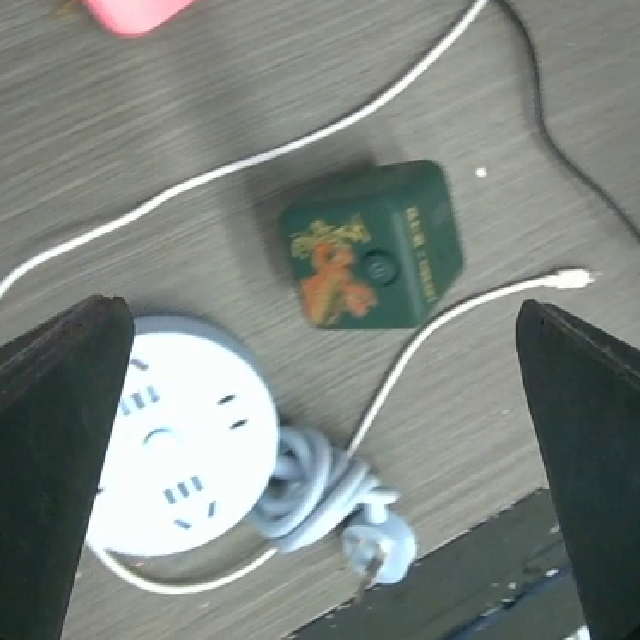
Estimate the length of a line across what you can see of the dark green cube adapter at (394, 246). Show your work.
Actual span ~ 7.4 cm
Endpoints: (290, 270), (459, 232)
Span in pixels = sqrt((459 - 290)**2 + (270 - 232)**2) = 173 px
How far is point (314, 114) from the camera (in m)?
0.314
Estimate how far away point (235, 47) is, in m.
0.298
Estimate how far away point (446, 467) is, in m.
0.369
